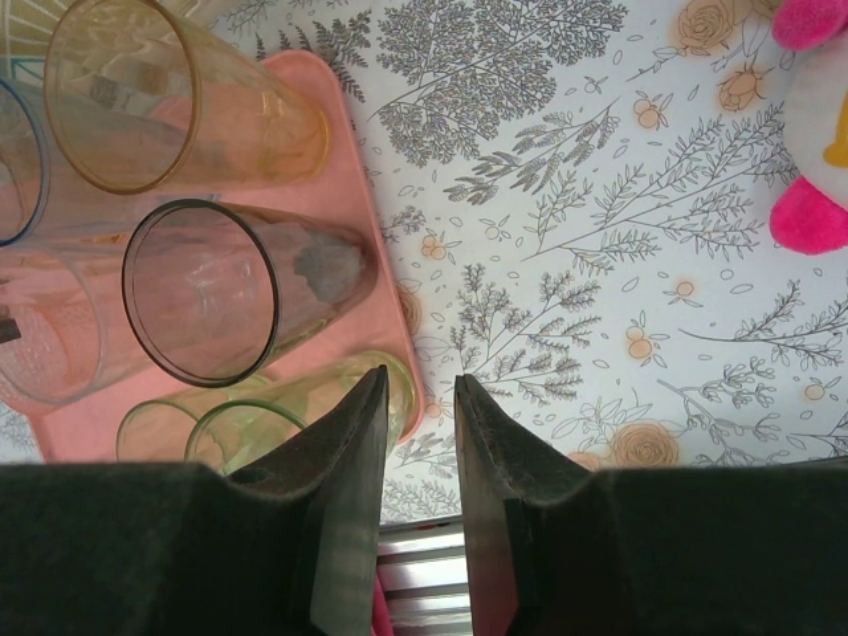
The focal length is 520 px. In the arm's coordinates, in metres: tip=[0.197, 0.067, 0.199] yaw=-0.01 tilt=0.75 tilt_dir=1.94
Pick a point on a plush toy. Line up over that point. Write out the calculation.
Plush toy: pixel (811, 215)
Spot straight below the gripper: (523, 296)
Offset right in the picture ≈ 0.138 m
Offset up in the picture ≈ 0.050 m
Picture right, in the arm's axes = (cos(yaw), sin(yaw)) = (cos(-0.01), sin(-0.01)) = (1.000, -0.010)
Picture up, in the arm's axes = (-sin(yaw), cos(yaw)) = (0.010, 1.000)
Move = offset right * picture right + offset up * picture up = 0.138 * (1.000, -0.010) + 0.050 * (0.010, 1.000) = (0.139, 0.049) m
Target = tip + move = (0.197, 0.067) + (0.139, 0.049) = (0.336, 0.116) m
Distance to move = sqrt(0.139^2 + 0.049^2) = 0.147 m
Lined up before the move (within 0.02 m)? 0.147 >= 0.02, so no
